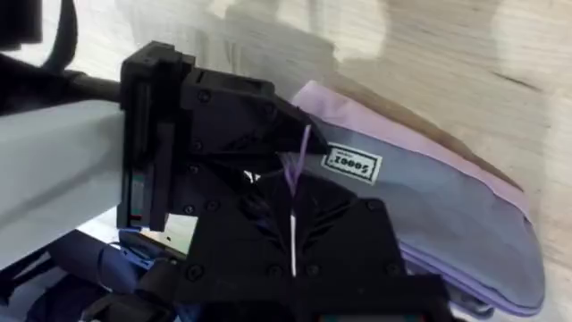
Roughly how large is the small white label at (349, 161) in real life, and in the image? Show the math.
True span ≈ 3.6 cm
Edge pixels: (328, 154), (378, 171)
Span in pixels = √((378 − 328)² + (171 − 154)²) = 53 px
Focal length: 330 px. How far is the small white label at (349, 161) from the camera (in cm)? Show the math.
Distance from the camera = focal length × true span ÷ span in pixels = 330 × 3.6 ÷ 53 = 22.4 cm
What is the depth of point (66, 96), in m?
0.171
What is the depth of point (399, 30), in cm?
23.7
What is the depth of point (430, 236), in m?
0.214
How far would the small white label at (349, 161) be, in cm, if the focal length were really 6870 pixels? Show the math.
Distance from the camera = focal length × true span ÷ span in pixels = 6870 × 3.6 ÷ 53 = 466.6 cm
